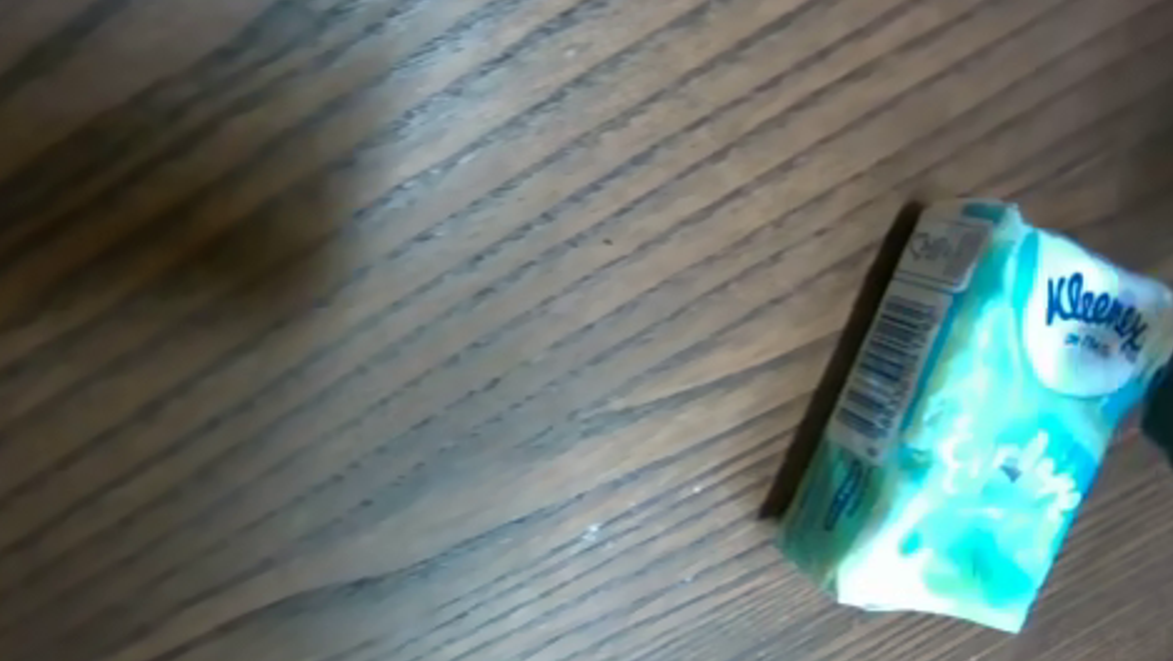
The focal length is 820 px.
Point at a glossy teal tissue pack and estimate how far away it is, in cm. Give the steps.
Location: (969, 416)
Endpoints: (868, 608), (1060, 237)
Apparent size = √((1060 - 868)² + (608 - 237)²) = 418 px
Actual size ≈ 7.6 cm
Distance from the camera = focal length × actual size / apparent size = 820 × 7.6 / 418 = 14.9 cm
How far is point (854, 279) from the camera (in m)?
0.157
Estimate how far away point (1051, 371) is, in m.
0.147
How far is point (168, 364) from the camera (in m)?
0.124
